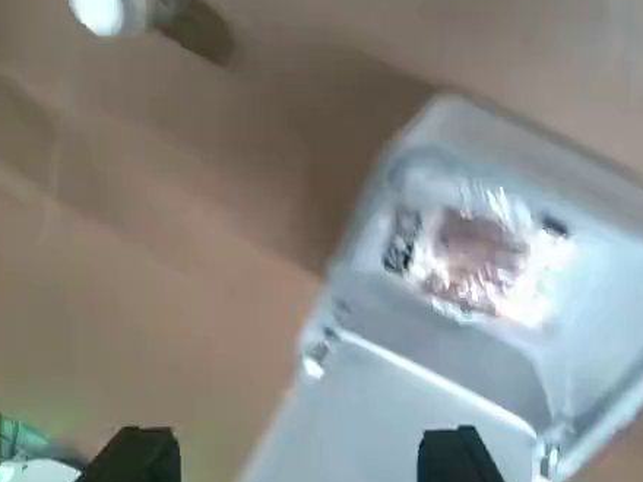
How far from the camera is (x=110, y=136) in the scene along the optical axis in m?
0.411

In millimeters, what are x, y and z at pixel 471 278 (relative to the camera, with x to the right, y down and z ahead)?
(96, 24, 360)

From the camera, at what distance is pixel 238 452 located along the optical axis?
51.6cm

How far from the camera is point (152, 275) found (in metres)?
0.455

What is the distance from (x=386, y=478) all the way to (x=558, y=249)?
178 millimetres

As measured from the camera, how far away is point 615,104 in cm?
29.9

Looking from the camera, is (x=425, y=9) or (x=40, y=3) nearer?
(x=425, y=9)

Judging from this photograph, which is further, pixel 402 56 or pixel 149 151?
pixel 149 151

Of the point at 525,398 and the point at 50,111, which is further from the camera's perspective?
the point at 50,111

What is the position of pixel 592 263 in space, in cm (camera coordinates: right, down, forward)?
(15.9, 1.3, 32.6)

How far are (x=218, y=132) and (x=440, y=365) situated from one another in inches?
8.20

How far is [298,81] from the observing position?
350 millimetres

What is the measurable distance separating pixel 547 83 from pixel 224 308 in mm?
280

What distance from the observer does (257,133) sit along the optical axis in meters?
0.373

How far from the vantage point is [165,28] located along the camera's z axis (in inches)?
14.27

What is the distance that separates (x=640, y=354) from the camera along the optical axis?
0.243 metres

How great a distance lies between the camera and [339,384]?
0.895 ft

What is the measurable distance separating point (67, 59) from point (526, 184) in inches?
12.83

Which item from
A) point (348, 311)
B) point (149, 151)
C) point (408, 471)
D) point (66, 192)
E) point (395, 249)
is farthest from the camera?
point (66, 192)

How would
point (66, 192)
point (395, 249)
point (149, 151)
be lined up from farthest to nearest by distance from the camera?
1. point (66, 192)
2. point (149, 151)
3. point (395, 249)

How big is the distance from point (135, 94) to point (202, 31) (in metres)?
0.070

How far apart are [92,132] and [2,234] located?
15.1 centimetres

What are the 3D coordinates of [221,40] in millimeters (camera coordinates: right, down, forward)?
(-61, -124, 355)
